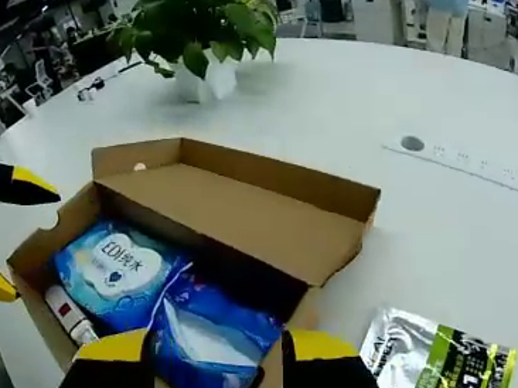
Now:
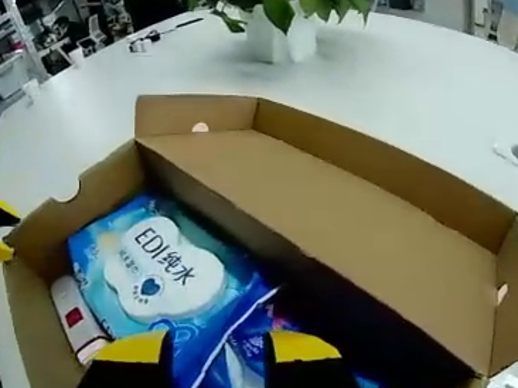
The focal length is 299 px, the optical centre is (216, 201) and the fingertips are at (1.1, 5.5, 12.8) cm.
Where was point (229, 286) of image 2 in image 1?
[166, 269]
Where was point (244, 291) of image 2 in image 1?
[173, 268]
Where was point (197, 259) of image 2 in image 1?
[144, 255]
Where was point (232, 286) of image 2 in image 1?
[168, 268]
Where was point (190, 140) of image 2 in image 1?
[133, 177]
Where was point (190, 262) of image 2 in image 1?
[139, 258]
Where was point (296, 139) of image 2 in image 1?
[211, 166]
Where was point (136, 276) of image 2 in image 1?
[105, 272]
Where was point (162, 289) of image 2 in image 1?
[122, 276]
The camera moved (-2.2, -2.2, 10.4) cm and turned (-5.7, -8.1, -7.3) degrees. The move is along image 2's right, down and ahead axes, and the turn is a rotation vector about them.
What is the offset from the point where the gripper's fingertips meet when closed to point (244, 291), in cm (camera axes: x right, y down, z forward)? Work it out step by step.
Match in image 1: (173, 268)
Lens distortion: small
Corrected for the turn = (173, 268) rotated by (5.7, 8.1, 7.3) degrees = (210, 234)
Disparity in y = 234 - 291 = -57 px
Pixels from centre = 234 - 201 = 33 px
Depth = (focal length * move down - pixels from centre * move ahead) / disparity = (299 * (-2.2) - 33 * 10.4) / (-57) = (-657.8 - 343.2) / (-57) = -1001 / (-57) = 17.6 cm
Right of the camera ~ 1.7 cm
Down from the camera ~ 5.5 cm
Offset = (right, down, depth) - fingertips = (1.7, 5.5, 17.6) - (1.1, 5.5, 12.8) = (0.6, 0.0, 4.8) cm
Is that point where the fingertips would close? no
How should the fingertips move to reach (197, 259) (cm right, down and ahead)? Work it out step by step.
Match in image 1: (144, 255)
Lens distortion: small
Corrected for the turn = (144, 255) rotated by (5.7, 8.1, 7.3) degrees = (184, 217)
Disparity in y = 217 - 259 = -42 px
Pixels from centre = 217 - 201 = 16 px
Depth = (focal length * move down - pixels from centre * move ahead) / disparity = (299 * (-2.2) - 16 * 10.4) / (-42) = (-657.8 - 166.4) / (-42) = -824.2 / (-42) = 19.6 cm
Right of the camera = (x - centre x) * depth / focal length = (197 - 216) * 19.6 / 299 = -1.2 cm
Down from the camera = (y - centre y) * depth / focal length = (259 - 201) * 19.6 / 299 = 3.8 cm
Offset = (right, down, depth) - fingertips = (-1.2, 3.8, 19.6) - (1.1, 5.5, 12.8) = (-2.3, -1.7, 6.8) cm
Is that point where the fingertips would close? no
